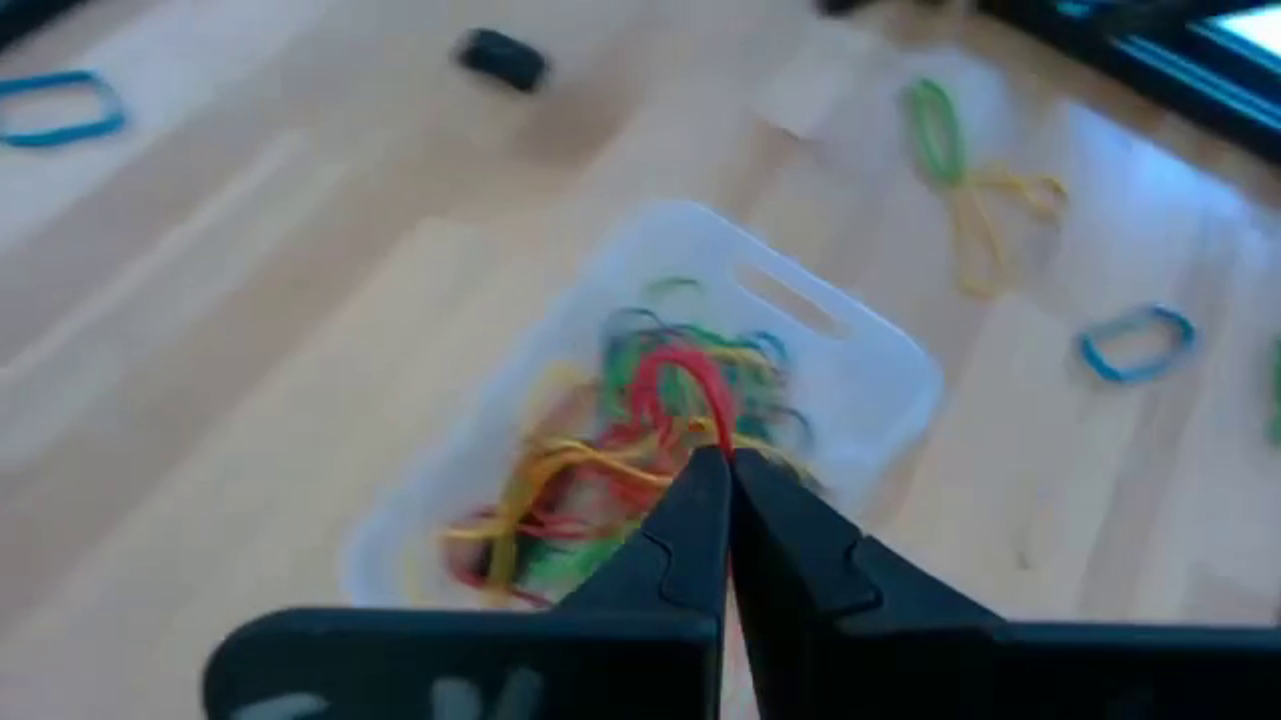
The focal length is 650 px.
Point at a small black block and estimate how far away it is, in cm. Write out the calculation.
Position in the image: (495, 57)
Edges: (465, 42), (543, 76)
Size in pixels = √((543 − 465)² + (76 − 42)²) = 85 px
Real size ≈ 5.1 cm
Depth = focal length × real size ÷ size in pixels = 650 × 5.1 ÷ 85 = 39.0 cm
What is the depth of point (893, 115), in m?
0.414
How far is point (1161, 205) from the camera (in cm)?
41.1
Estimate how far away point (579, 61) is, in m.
0.399
